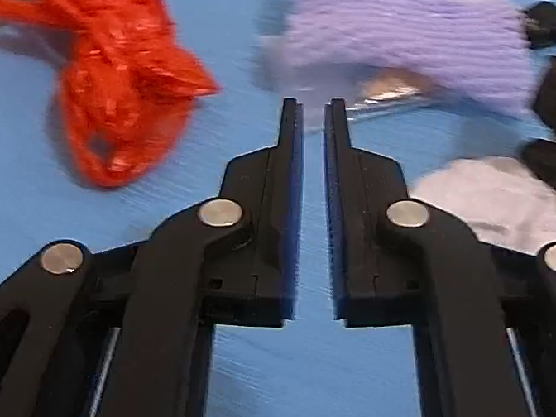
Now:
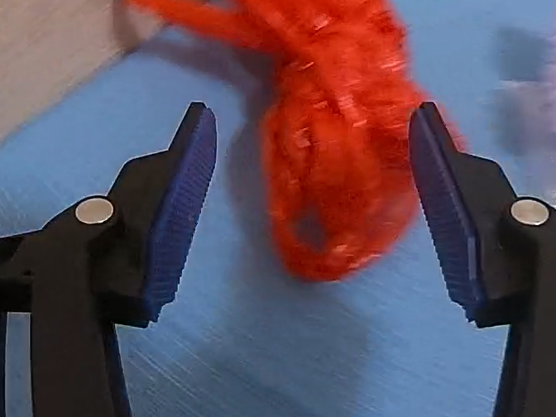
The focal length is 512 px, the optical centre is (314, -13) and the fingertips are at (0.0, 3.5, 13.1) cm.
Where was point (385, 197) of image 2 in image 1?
[148, 119]
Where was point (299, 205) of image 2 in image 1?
[88, 131]
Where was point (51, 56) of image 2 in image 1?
out of view
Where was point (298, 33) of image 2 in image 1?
[78, 10]
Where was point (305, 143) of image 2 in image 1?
[86, 85]
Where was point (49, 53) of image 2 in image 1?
out of view
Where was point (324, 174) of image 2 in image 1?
[101, 105]
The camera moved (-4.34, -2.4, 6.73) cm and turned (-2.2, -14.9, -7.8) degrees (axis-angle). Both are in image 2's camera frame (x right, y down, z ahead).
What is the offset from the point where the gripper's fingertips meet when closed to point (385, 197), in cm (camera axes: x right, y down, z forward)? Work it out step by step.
Same point in image 1: (148, 119)
Lens distortion: significant, but it mostly cancels in the depth
With the camera's turn undone = (148, 119) rotated by (2.2, 14.9, 7.8) degrees = (273, 79)
Shift in y = 79 - 197 = -118 px
Pixels from centre = 79 - (-13) = 92 px
Depth = (focal length · move down - pixels from centre · move ahead) / shift = (512 · (-2.4) - 92 · 6.73) / (-118) = (-1228.8 - 619.16) / (-118) = -1847.96 / (-118) = 15.7 cm
Right of the camera ≈ 2.4 cm
Down from the camera ≈ 6.9 cm
Offset = (right, down, depth) - fingertips = (2.4, 6.9, 15.7) - (0.0, 3.5, 13.1) = (2.4, 3.4, 2.6) cm
Would the fingertips close on that exact spot? no
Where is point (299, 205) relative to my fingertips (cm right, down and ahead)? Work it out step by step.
Same point in image 1: (88, 131)
Lens distortion: significant, but it mostly cancels in the depth
With the camera's turn undone = (88, 131) rotated by (2.2, 14.9, 7.8) degrees = (220, 79)
Shift in y = 79 - 205 = -126 px
Pixels from centre = 79 - (-13) = 92 px
Depth = (focal length · move down - pixels from centre · move ahead) / shift = (512 · (-2.4) - 92 · 6.73) / (-126) = (-1228.8 - 619.16) / (-126) = -1847.96 / (-126) = 14.7 cm
Right of the camera ≈ -0.4 cm
Down from the camera ≈ 6.7 cm
Offset = (right, down, depth) - fingertips = (-0.4, 6.7, 14.7) - (0.0, 3.5, 13.1) = (-0.4, 3.2, 1.6) cm
Would the fingertips close on that exact spot? no
